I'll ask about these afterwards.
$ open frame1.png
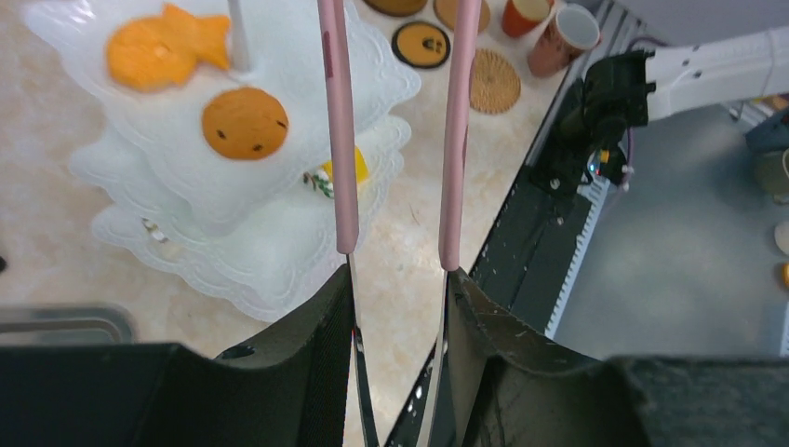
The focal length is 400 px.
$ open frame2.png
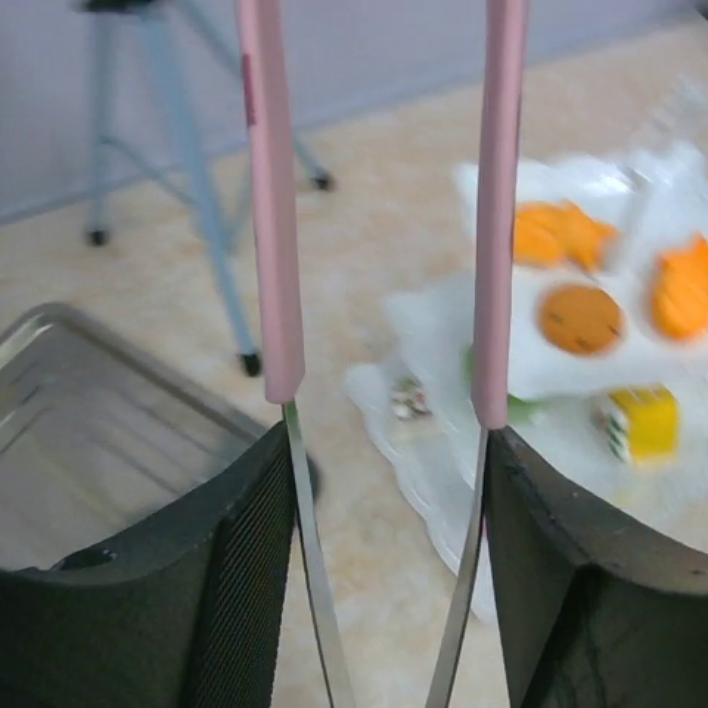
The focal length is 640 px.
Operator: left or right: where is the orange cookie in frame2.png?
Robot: right
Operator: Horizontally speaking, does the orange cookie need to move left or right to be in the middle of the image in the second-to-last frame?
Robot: right
